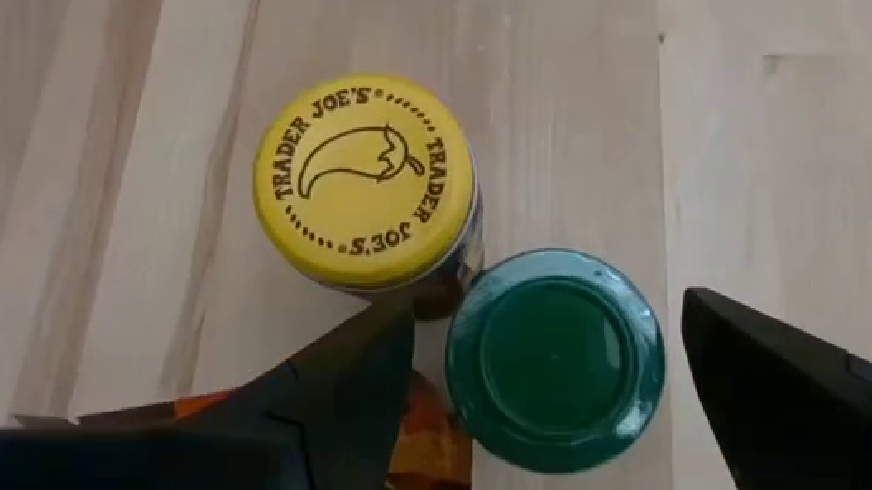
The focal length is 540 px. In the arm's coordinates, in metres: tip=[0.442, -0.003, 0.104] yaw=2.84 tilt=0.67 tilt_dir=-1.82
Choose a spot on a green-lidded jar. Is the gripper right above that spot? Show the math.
Green-lidded jar: at (553, 356)
Going straight down, the gripper lands at: (545, 314)
Gap right in the image ~ 0.001 m
Gap up in the image ~ -0.009 m
Image right, in the arm's axes = (cos(yaw), sin(yaw)) = (cos(2.84), sin(2.84)) = (-0.955, 0.297)
Image up, in the arm's axes = (-sin(yaw), cos(yaw)) = (-0.297, -0.955)
Move = gap right * image right + gap up * image up = 0.001 * (-0.955, 0.297) + (-0.009) * (-0.297, -0.955) = (0.002, 0.009) m
New position = tip + move = (0.442, -0.003) + (0.002, 0.009) = (0.444, 0.006) m
Length of the move = sqrt(0.002**2 + 0.009**2) = 0.009 m
Lined up (within 0.02 m)? 0.009 < 0.02, so yes
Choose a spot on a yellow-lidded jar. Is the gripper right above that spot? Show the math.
Yellow-lidded jar: at (361, 179)
Going straight down, the gripper lands at: (545, 314)
Gap right in the image ~ -0.039 m
Gap up in the image ~ 0.029 m
Image right, in the arm's axes = (cos(yaw), sin(yaw)) = (cos(2.84), sin(2.84)) = (-0.955, 0.297)
Image up, in the arm's axes = (-sin(yaw), cos(yaw)) = (-0.297, -0.955)
Move = gap right * image right + gap up * image up = -0.039 * (-0.955, 0.297) + 0.029 * (-0.297, -0.955) = (0.029, -0.039) m
New position = tip + move = (0.442, -0.003) + (0.029, -0.039) = (0.471, -0.042) m
Length of the move = sqrt(0.029**2 + (-0.039)**2) = 0.049 m
Lined up (within 0.02 m)? 0.049 >= 0.02, so no
